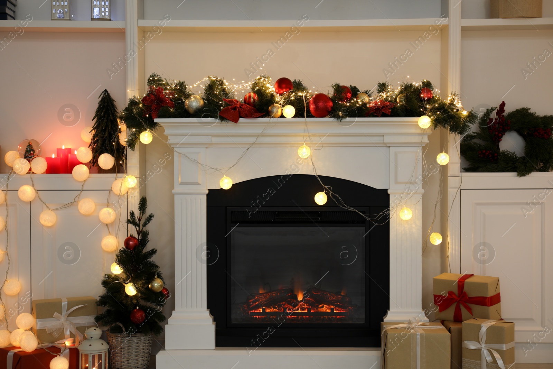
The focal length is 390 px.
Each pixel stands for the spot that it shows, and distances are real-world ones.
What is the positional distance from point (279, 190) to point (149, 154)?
0.95 m

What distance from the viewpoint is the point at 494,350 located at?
2.05m

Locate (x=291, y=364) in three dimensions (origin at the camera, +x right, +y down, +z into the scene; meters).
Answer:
(0.09, 1.04, 2.27)

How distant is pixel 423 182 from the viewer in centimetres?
264

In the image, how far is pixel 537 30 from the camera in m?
2.65

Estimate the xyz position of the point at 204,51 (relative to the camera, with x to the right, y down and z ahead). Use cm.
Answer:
(-49, -91, 268)

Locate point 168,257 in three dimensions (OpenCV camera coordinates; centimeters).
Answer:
(-73, 49, 264)

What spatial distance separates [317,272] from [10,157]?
208 cm

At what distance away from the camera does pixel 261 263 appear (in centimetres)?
242

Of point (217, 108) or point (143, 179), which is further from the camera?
point (143, 179)

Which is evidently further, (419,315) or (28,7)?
(28,7)

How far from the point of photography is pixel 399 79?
264 centimetres

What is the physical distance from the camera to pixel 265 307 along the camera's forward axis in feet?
7.91

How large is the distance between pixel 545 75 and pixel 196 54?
7.80ft

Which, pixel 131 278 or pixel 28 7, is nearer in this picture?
pixel 131 278

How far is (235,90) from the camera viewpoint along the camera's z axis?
249 cm

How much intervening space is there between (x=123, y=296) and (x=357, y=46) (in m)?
2.19

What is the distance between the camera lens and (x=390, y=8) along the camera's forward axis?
8.89ft

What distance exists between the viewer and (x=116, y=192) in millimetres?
2457

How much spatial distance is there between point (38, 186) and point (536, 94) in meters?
3.34

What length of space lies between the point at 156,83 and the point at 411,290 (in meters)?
1.97
